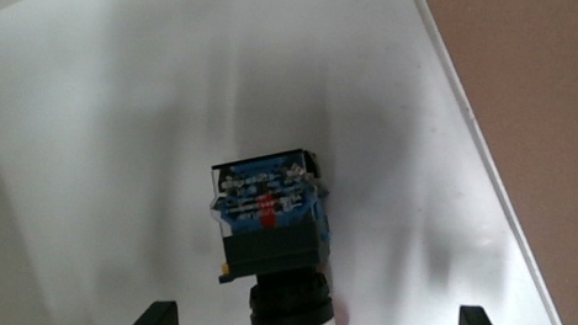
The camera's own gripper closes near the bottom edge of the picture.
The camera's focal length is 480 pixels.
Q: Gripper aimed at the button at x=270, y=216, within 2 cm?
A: No
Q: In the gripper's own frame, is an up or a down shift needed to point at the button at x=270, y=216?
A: Up
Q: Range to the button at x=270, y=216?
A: 16.6 cm
